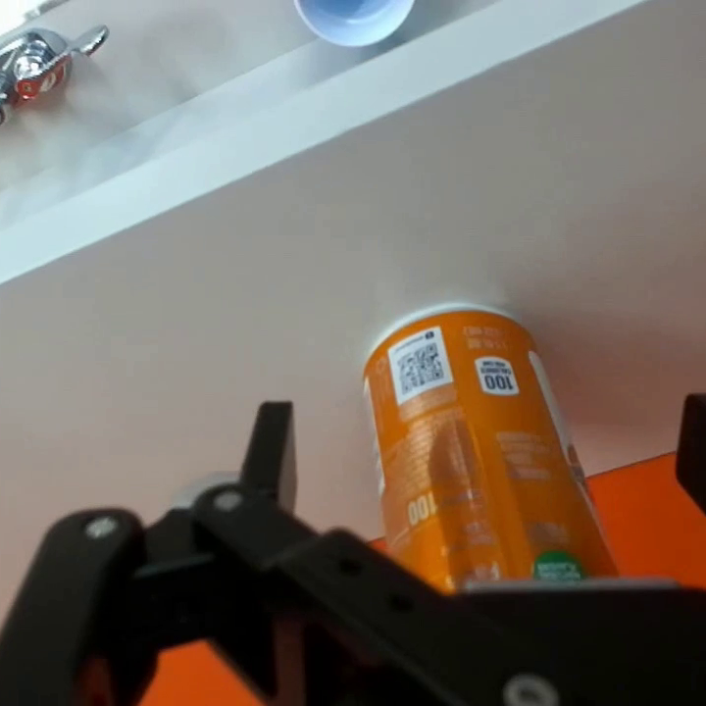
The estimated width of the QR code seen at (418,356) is 0.016 m.
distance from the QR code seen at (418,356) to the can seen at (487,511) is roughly 0.052 m
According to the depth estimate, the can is 0.175 m from the camera.
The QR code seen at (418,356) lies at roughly 0.209 m from the camera.
